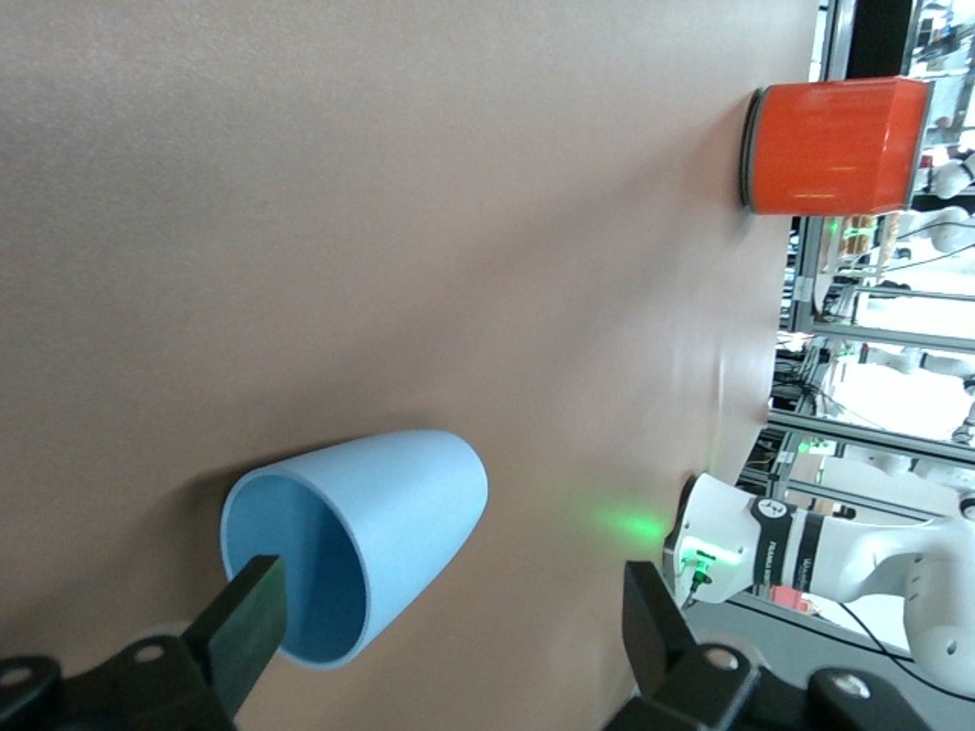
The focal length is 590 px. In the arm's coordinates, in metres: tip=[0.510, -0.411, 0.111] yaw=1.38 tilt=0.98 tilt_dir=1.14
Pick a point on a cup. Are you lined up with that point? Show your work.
Cup: pixel (367, 517)
Where the gripper would land if lowered vertically: (229, 494)
Error right in the image ≈ 0.020 m
Error up in the image ≈ -0.001 m
Image right, in the arm's axes = (cos(yaw), sin(yaw)) = (cos(1.38), sin(1.38)) = (0.190, 0.982)
Image up, in the arm's axes = (-sin(yaw), cos(yaw)) = (-0.982, 0.190)
Move = error right × image right + error up × image up = 0.020 × (0.190, 0.982) + (-0.001) × (-0.982, 0.190) = (0.005, 0.019) m
New position = tip + move = (0.510, -0.411) + (0.005, 0.019) = (0.515, -0.392) m
Length of the move = √(0.005² + 0.019²) = 0.01965 m
Lined up (within 0.02 m)? 0.01965 < 0.02, so yes
